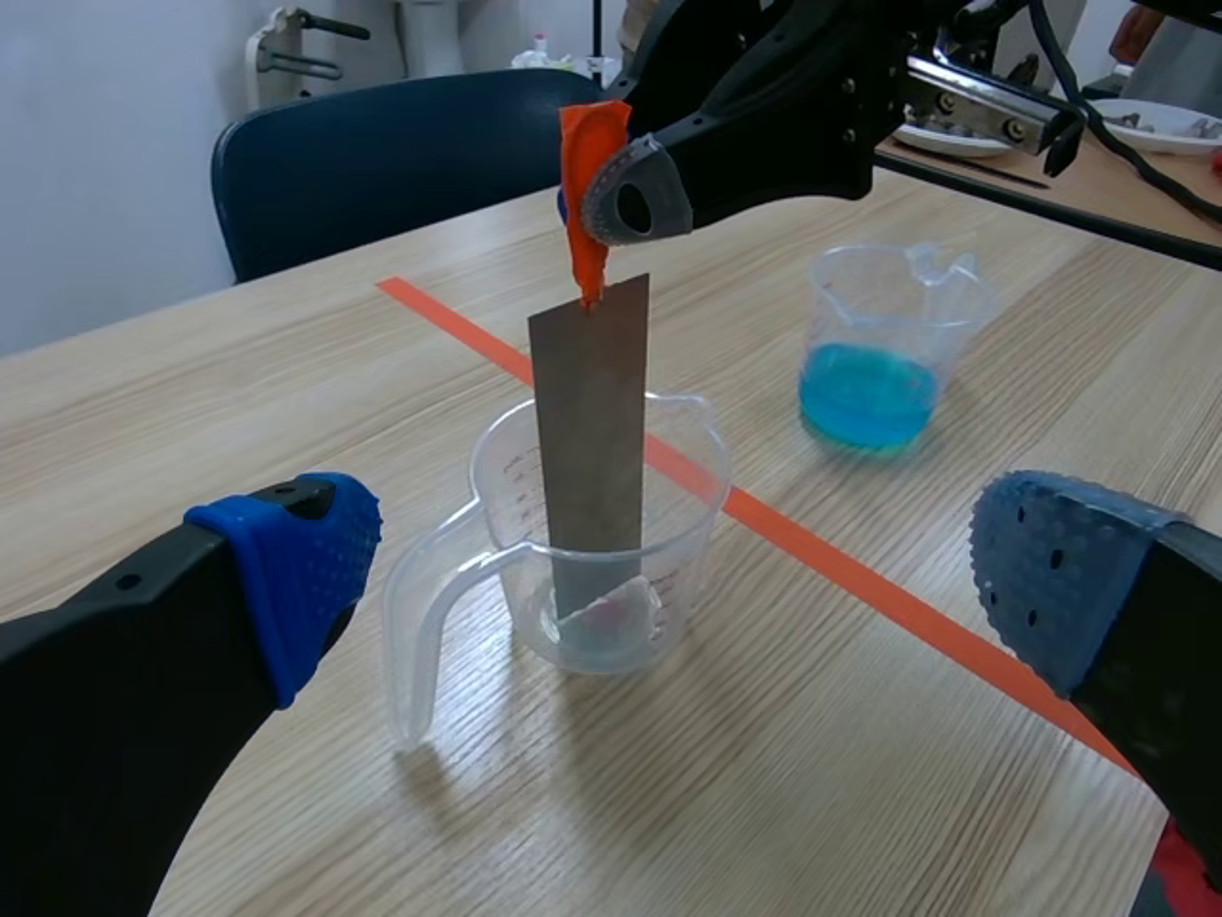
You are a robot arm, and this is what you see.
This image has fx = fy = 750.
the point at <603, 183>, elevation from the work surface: 18.9 cm.
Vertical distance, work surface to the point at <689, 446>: 7.6 cm.
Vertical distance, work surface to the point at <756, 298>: 0.0 cm.
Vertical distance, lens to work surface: 25.9 cm.
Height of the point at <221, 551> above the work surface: 19.7 cm.
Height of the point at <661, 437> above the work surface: 7.3 cm.
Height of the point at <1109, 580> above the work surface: 20.0 cm.
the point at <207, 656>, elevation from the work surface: 18.9 cm.
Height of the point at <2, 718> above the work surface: 20.3 cm.
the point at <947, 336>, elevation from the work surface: 7.7 cm.
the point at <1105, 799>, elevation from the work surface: 0.0 cm.
